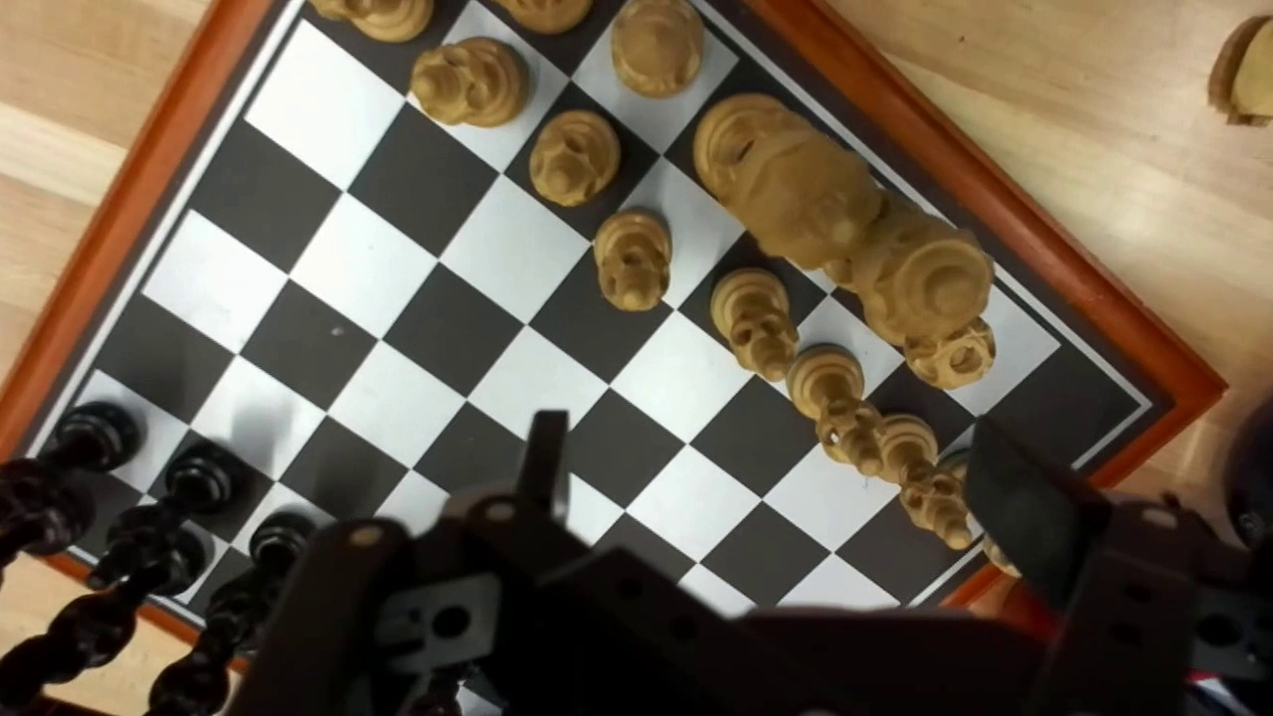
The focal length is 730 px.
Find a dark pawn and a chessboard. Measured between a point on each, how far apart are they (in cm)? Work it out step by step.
Dark pawn: pixel (205, 470), depth ≈ 28.7 cm
Chessboard: pixel (329, 304), depth ≈ 27.2 cm
Difference across the image ≈ 8.4 cm
Depth difference = 28.7 - 27.2 = 1.5 cm
Total distance = √(difference across the image² + depth difference²) = √(8.4² + 1.5²) = 8.5 cm
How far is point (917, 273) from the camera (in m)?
0.16
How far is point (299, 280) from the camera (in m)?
0.27
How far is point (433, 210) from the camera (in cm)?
26.0
